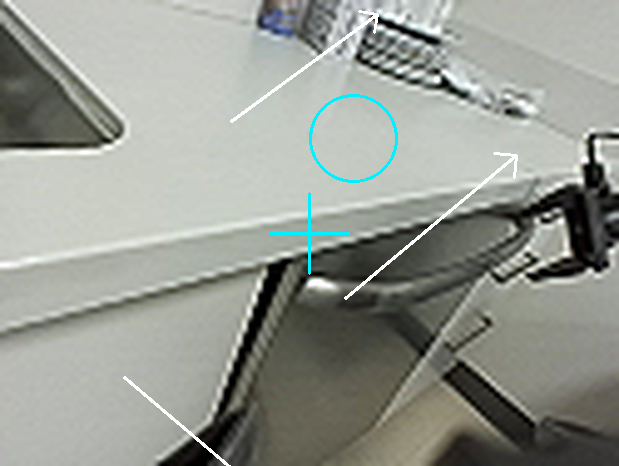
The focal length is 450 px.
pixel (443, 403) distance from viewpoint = 58.0 in.
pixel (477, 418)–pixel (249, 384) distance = 49.2 in.
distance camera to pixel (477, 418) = 57.6 in.
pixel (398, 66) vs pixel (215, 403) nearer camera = Pixel (215, 403).
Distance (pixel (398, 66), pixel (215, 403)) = 30.7 in.
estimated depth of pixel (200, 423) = 18.9 in.
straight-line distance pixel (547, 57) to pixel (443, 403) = 42.7 in.
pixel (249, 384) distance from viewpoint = 18.7 in.
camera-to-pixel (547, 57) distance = 46.1 in.
